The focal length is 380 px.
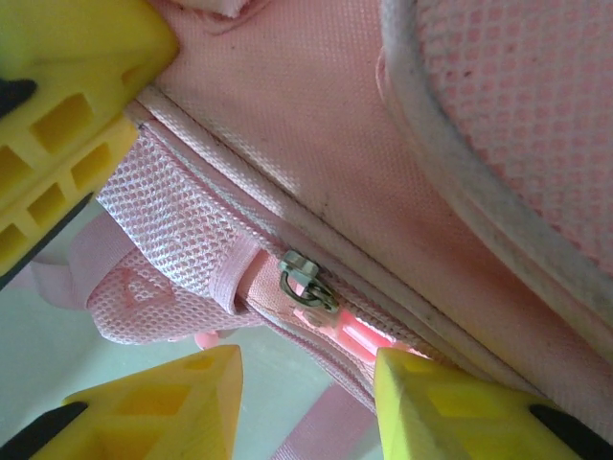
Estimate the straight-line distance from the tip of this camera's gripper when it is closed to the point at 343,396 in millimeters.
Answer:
95

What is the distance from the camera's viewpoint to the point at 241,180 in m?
0.078

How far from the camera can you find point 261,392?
19.0cm

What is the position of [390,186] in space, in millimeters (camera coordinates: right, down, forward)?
(16, -8, 72)

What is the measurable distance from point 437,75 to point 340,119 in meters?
0.020

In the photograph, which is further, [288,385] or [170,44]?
[288,385]

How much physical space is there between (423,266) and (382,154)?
23 mm

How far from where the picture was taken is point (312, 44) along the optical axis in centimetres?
7.2

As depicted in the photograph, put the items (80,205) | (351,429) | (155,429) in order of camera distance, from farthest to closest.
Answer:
(351,429) → (80,205) → (155,429)

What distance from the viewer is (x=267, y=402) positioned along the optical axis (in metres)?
0.189

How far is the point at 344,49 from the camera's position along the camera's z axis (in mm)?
70

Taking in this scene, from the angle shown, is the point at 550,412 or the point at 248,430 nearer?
the point at 550,412

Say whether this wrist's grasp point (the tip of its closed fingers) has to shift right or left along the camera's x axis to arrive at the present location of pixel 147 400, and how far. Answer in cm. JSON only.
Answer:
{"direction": "left", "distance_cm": 3.2}

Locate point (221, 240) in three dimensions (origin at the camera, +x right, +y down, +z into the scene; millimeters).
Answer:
(-22, 3, 98)

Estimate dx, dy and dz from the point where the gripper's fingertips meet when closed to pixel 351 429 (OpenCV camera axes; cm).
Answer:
(2.0, 6.0, 8.2)

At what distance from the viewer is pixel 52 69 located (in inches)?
2.11

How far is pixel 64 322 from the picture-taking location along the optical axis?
0.764 ft

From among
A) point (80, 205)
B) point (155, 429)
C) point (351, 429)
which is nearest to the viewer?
point (155, 429)

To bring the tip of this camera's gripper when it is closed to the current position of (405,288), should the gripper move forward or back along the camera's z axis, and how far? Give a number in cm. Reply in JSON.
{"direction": "back", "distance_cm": 2.0}

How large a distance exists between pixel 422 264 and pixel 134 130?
7.2 centimetres

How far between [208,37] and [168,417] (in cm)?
7.2

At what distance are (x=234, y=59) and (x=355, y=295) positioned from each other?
2.14 inches

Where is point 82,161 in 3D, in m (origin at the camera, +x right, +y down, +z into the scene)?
(-0.047, -0.014, 0.078)

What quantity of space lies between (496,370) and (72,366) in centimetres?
24.9

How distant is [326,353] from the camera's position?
0.105m

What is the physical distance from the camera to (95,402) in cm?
6.5
